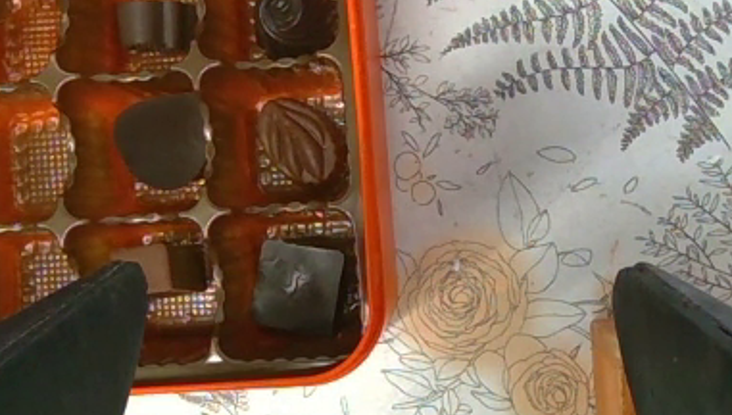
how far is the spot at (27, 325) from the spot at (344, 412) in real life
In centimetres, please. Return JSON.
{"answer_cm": 18.6}
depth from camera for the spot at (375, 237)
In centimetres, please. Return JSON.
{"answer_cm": 23.0}
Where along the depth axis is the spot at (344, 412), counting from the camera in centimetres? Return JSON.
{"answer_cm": 28.5}
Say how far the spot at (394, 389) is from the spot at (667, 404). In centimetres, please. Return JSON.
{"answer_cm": 16.8}
